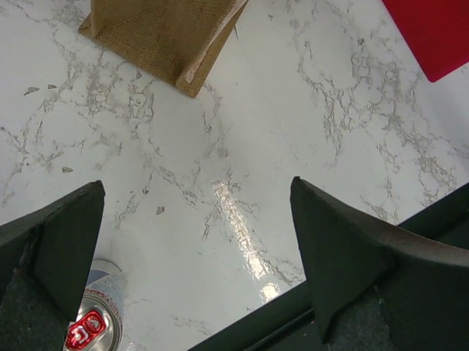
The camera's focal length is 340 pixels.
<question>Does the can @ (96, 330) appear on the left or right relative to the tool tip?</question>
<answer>Left.</answer>
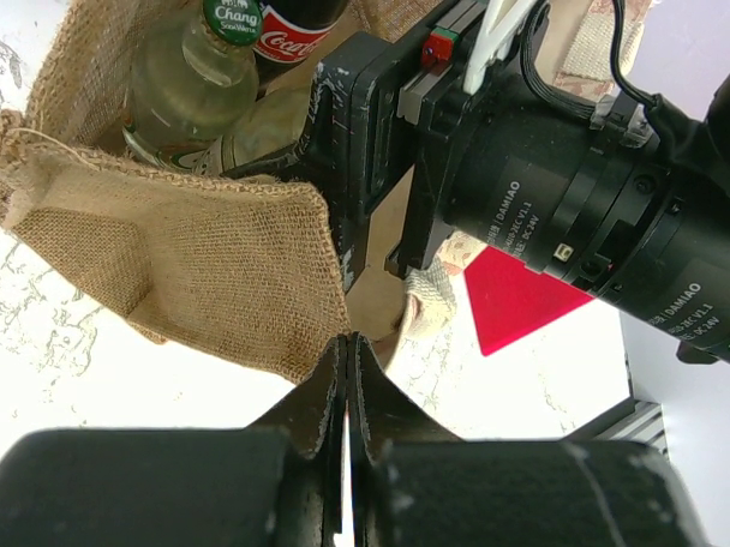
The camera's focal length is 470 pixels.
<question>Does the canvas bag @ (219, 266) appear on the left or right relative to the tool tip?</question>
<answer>Left.</answer>
